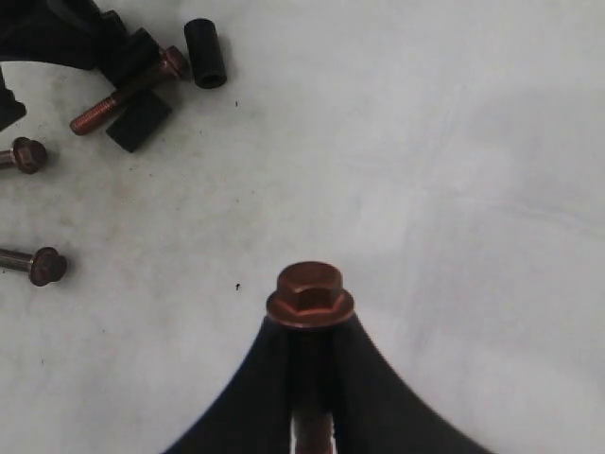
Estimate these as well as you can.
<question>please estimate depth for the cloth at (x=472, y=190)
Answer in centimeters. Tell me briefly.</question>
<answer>The cloth at (x=472, y=190) appears at a camera distance of 24.0cm.</answer>
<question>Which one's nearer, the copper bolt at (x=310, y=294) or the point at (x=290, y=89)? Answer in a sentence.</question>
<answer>For the copper bolt at (x=310, y=294) versus the point at (x=290, y=89), closer to the camera is the copper bolt at (x=310, y=294).</answer>
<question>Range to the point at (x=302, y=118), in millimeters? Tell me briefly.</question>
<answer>The point at (x=302, y=118) is at a depth of 251mm.</answer>
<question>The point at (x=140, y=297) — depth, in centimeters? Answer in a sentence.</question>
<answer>The estimated depth of the point at (x=140, y=297) from the camera is 24.1cm.</answer>
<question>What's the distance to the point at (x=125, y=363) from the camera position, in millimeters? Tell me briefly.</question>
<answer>The depth of the point at (x=125, y=363) is 237mm.</answer>
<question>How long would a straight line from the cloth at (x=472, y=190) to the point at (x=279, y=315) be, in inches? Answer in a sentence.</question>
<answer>distance from the cloth at (x=472, y=190) to the point at (x=279, y=315) is roughly 6.7in</answer>
